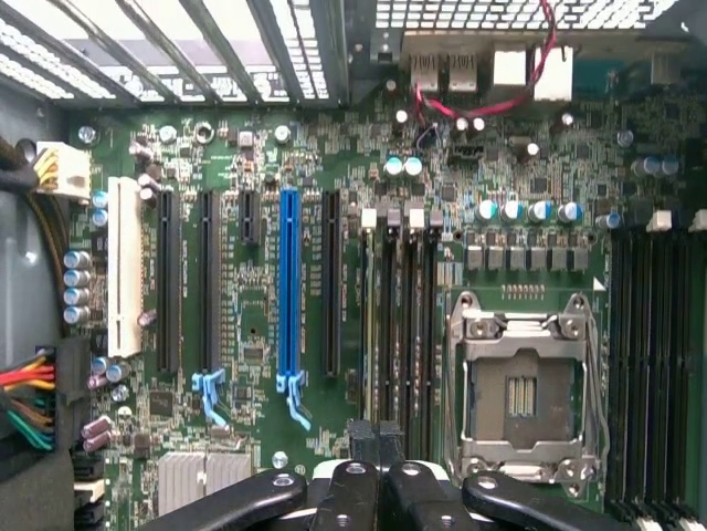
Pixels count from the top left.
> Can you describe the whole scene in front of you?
I'm looking at a green circuit board crowded with slots, capacitors and connectors. One long expansion slot is bright blue and another is white, and a metal-framed processor socket sits toward the right. Bundles of coloured wires come in on the left, and the dark jaws of my gripper reach in from the bottom.
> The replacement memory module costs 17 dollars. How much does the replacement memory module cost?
17 dollars
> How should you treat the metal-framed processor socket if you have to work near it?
Work gently around it and avoid touching the contacts inside, since they could be easily damaged.
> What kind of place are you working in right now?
I'm working inside an open computer case.
> Report the depth difference of the socket @ (519, 387) with respect to the spot at pixel (298, 20). I need it in mm. Digits only.
80
